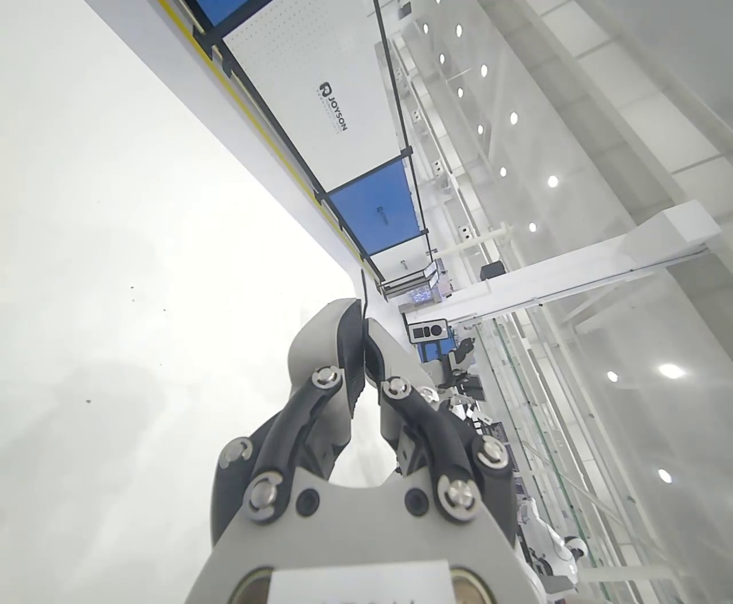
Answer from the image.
Query: Identify the one closer to the camera: pixel (170, 161) or pixel (240, 54).
Options: pixel (240, 54) | pixel (170, 161)
Result: pixel (170, 161)
Query: Pixel (263, 131) and pixel (591, 53): which one is nearer to the camera?
Options: pixel (591, 53) | pixel (263, 131)
Result: pixel (263, 131)
Query: whether pixel (339, 276) is farther from the viewer than pixel (647, 93)
Options: Yes | No
Result: No
Query: What is the distance between pixel (591, 53) and pixel (170, 161), measured point to point?
Options: 2.7 metres | 7.5 metres | 5.3 metres | 3.8 metres
Result: 5.3 metres
Query: Does the gap between the lens and pixel (284, 495) exceed 0.03 metres?
Options: No | Yes
Result: Yes
